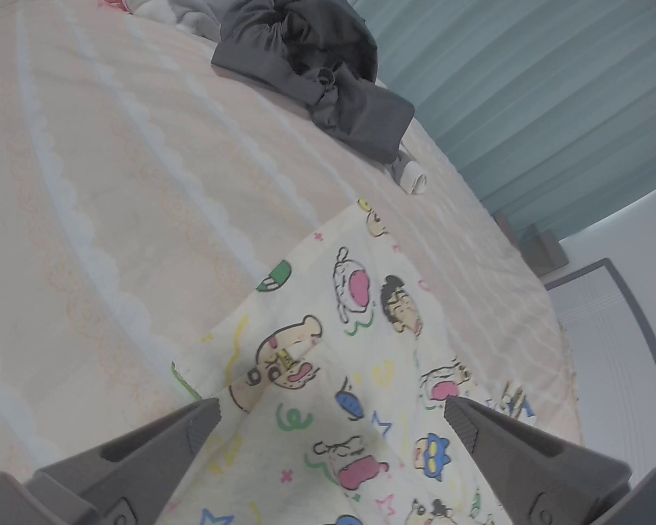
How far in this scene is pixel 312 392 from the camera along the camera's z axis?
0.417 feet

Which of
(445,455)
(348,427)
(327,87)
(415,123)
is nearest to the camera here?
(348,427)

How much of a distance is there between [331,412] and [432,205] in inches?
16.96

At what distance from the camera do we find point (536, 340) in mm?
429

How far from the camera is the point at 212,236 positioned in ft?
0.479

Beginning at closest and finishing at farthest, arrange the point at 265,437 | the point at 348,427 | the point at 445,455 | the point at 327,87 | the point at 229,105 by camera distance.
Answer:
the point at 265,437 < the point at 348,427 < the point at 445,455 < the point at 229,105 < the point at 327,87

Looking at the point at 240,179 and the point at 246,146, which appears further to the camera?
the point at 246,146

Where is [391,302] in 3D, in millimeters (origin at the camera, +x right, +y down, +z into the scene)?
(55, 34, 201)

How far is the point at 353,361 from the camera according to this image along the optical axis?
0.154m

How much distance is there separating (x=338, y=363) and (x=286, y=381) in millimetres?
38

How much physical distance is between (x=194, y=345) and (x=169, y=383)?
24 mm

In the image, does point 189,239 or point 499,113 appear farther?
point 499,113

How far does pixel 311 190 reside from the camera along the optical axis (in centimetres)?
22.6

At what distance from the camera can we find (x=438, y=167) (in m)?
0.675

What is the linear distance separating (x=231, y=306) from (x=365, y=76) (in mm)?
401

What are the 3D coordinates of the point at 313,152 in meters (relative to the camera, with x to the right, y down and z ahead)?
(-0.017, -0.128, 0.265)

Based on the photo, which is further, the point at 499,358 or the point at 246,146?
the point at 499,358

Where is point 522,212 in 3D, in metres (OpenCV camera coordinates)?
(1.157, -0.322, 1.168)

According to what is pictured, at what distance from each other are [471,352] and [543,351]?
0.343 meters

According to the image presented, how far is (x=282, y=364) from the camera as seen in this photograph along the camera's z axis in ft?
0.413

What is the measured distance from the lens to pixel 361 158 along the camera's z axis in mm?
337

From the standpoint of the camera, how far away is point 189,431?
0.213 feet
